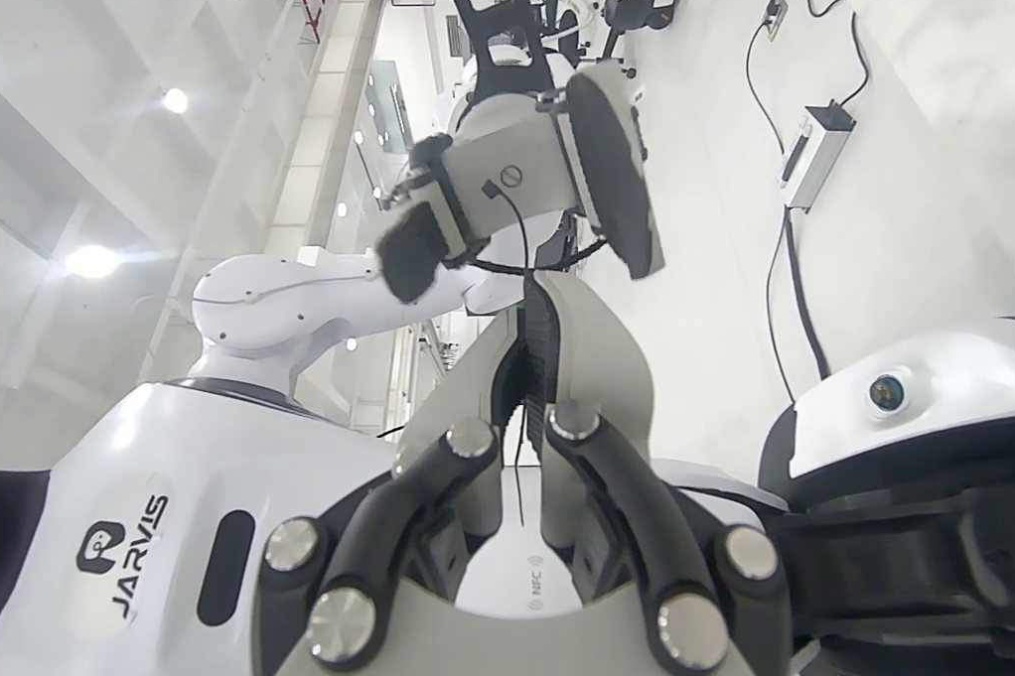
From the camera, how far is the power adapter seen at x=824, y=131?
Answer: 1.153 m
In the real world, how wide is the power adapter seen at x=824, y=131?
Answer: 0.124 m
